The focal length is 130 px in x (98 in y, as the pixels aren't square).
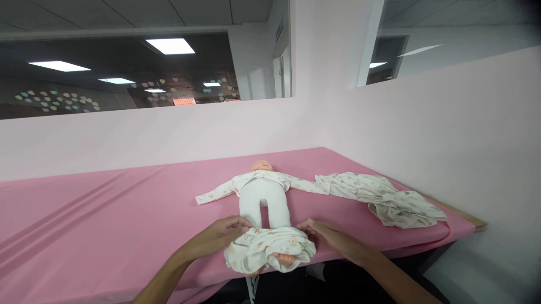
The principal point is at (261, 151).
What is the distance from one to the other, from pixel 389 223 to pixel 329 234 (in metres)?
0.223

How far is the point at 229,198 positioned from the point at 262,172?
19.3cm

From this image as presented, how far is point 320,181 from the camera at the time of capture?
23.04 inches

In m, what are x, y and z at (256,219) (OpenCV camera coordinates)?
(-0.013, 0.239, 0.358)

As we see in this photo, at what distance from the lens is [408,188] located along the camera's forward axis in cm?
49.8

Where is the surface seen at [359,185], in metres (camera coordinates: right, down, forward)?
(0.367, 0.170, 0.505)

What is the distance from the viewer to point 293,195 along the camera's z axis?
0.500 m

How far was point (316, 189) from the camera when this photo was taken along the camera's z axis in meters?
0.514

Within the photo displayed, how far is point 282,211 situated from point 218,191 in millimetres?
278

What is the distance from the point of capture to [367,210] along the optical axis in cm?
41.5

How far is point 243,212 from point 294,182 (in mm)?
254

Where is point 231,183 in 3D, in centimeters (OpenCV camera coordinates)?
(-11.8, 17.0, 53.6)

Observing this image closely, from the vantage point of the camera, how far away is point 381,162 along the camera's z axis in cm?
103.3

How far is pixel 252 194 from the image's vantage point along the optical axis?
0.446 metres

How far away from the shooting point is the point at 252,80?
194.0 centimetres

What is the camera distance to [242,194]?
46.2cm

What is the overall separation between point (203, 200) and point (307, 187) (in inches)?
16.04
